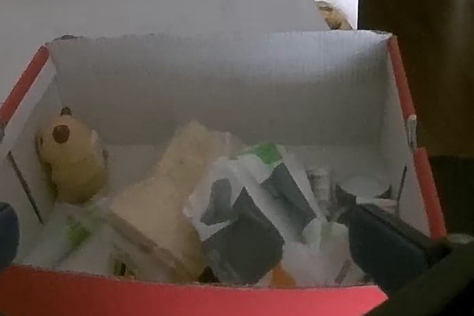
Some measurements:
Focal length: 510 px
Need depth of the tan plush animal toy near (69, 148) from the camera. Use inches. Around 14.4 inches.
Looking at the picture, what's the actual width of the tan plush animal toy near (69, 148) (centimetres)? Around 4.4 centimetres.
